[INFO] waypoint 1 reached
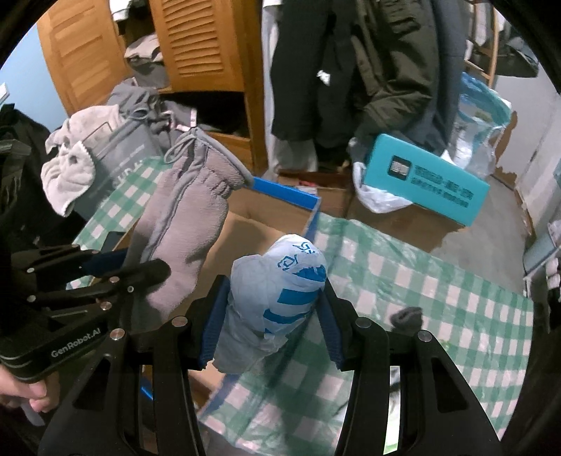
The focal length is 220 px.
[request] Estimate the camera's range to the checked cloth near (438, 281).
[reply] 289 mm
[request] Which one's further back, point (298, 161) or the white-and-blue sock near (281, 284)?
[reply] Point (298, 161)
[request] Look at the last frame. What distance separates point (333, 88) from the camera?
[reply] 443 mm
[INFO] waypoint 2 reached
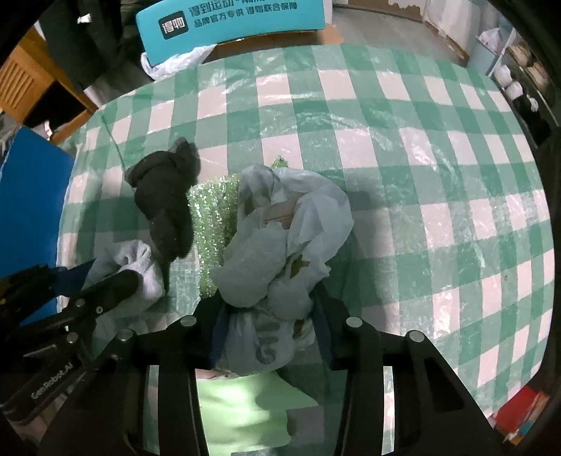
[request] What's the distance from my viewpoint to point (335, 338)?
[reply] 70 mm
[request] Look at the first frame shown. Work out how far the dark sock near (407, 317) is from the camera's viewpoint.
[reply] 245 mm
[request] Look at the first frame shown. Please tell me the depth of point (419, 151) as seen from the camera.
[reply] 385 mm
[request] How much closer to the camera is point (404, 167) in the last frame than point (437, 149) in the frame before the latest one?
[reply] 235 mm
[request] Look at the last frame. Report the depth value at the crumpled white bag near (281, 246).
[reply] 94 mm
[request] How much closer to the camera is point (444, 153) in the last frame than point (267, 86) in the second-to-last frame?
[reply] 421 mm
